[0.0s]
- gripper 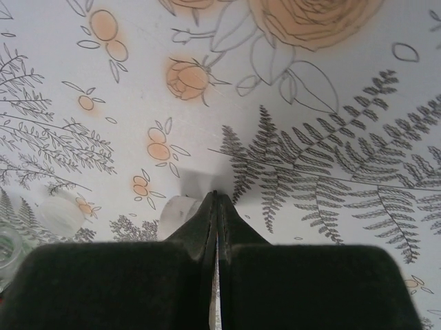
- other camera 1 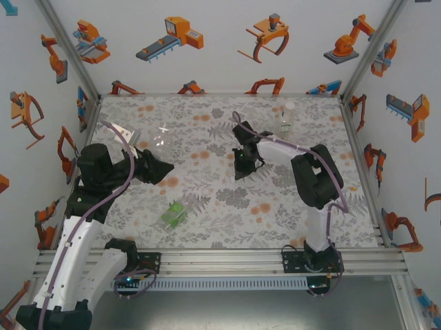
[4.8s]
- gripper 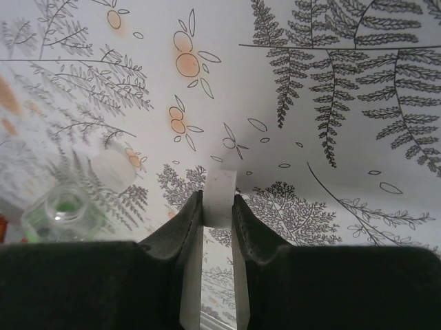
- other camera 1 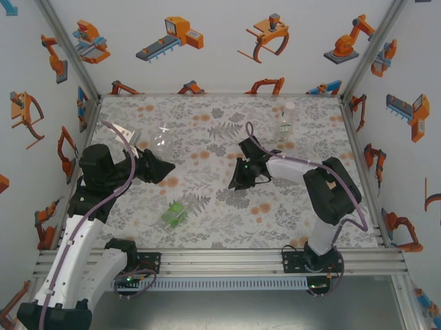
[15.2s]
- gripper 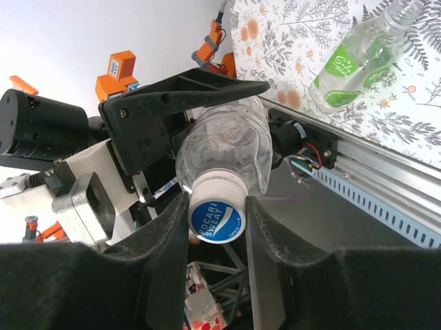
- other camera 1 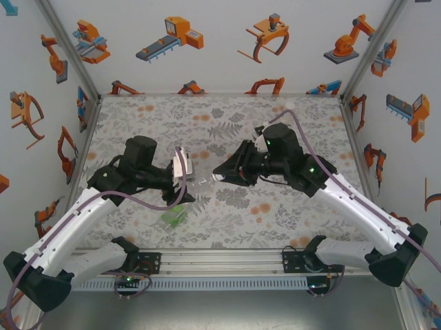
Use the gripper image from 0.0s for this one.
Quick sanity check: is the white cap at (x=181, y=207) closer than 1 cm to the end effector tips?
Nope
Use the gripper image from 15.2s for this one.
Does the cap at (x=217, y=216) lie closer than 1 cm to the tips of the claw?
Nope
